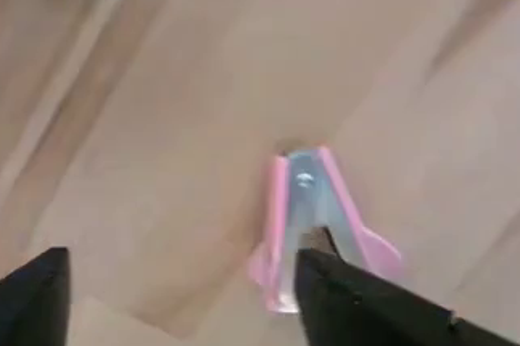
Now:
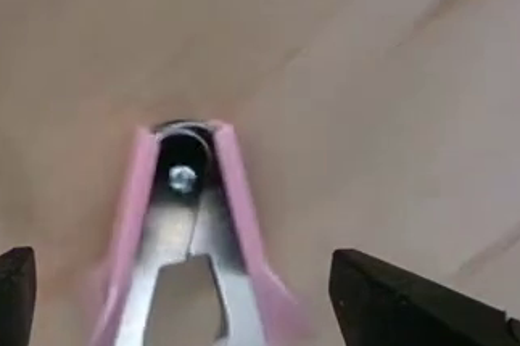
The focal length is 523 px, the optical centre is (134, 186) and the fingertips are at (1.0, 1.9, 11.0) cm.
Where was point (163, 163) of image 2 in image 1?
[293, 173]
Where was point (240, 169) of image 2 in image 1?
[337, 172]
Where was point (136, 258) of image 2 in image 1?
[287, 229]
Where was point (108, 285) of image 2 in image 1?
[271, 250]
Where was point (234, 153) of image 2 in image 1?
[332, 163]
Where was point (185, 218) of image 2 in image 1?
[310, 204]
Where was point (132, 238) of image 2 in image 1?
[284, 217]
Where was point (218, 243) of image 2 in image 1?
[332, 218]
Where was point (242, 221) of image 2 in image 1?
[344, 203]
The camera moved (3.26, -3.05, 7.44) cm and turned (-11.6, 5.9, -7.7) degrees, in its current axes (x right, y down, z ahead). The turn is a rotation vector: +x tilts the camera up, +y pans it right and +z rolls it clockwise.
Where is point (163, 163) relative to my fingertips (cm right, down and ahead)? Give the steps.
Same point in image 1: (293, 173)
Lens distortion: small
With the camera's turn undone = (293, 173) rotated by (11.6, -5.9, 7.7) degrees = (246, 85)
Disparity in x = 246 − 163 = 83 px
Pixels from centre = 246 − 134 = 112 px
Depth = (focal length × move right − pixels from centre × move ahead) ÷ disparity = (523 × 3.26 − 112 × 7.44) ÷ 83 = (1704.98 − 833.28) ÷ 83 = 871.7 ÷ 83 = 10.5 cm
Right of the camera = (x − centre x) × depth ÷ focal length = (163 − 134) × 10.5 ÷ 523 = 0.6 cm
Down from the camera = (y − centre y) × depth ÷ focal length = (163 − 186) × 10.5 ÷ 523 = -0.5 cm
From the fingertips = (right, down, depth) − fingertips = (0.6, -0.5, 10.5) − (1.0, 1.9, 11.0) = (-0.4, -2.4, -0.5) cm
Between the fingers? no
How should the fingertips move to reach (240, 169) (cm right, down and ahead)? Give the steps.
Same point in image 1: (337, 172)
Lens distortion: small
With the camera's turn undone = (337, 172) rotated by (11.6, -5.9, 7.7) degrees = (288, 90)
Disparity in y = 90 − 169 = -79 px
Pixels from centre = 90 − 186 = -96 px
Depth = (focal length × move down − pixels from centre × move ahead) ÷ disparity = (523 × (-3.05) − (-96) × 7.44) ÷ (-79) = (-1595.15 − (-714.24)) ÷ (-79) = -880.91 ÷ (-79) = 11.2 cm
Right of the camera = (x − centre x) × depth ÷ focal length = (240 − 134) × 11.2 ÷ 523 = 2.3 cm
Down from the camera = (y − centre y) × depth ÷ focal length = (169 − 186) × 11.2 ÷ 523 = -0.4 cm
From the fingertips = (right, down, depth) − fingertips = (2.3, -0.4, 11.2) − (1.0, 1.9, 11.0) = (1.3, -2.3, 0.2) cm
Between the fingers? no
